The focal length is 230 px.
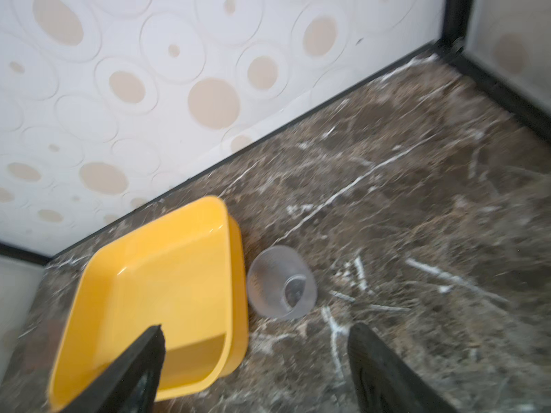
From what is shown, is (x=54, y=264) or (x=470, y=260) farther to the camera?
(x=54, y=264)

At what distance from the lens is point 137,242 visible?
0.442 m

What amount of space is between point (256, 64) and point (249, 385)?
1.547ft

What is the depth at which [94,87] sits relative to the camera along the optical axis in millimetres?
391

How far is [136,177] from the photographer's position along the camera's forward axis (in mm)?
558

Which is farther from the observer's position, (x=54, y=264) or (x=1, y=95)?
(x=54, y=264)

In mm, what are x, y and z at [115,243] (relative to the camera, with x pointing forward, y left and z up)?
(439, 321, -68)

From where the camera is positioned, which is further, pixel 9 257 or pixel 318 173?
pixel 9 257

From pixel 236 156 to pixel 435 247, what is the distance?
0.403m

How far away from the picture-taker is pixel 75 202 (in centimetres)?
57.8

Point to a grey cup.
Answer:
(280, 288)

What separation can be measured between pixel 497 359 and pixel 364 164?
0.802 ft

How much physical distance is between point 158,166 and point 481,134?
59.4cm

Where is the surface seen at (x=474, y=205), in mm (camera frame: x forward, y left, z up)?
(285, -227, 2)

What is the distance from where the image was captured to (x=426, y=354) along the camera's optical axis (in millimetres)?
243

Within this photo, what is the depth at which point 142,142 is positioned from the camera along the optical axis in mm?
490

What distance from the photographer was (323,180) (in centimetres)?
38.4

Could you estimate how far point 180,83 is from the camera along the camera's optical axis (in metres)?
0.417
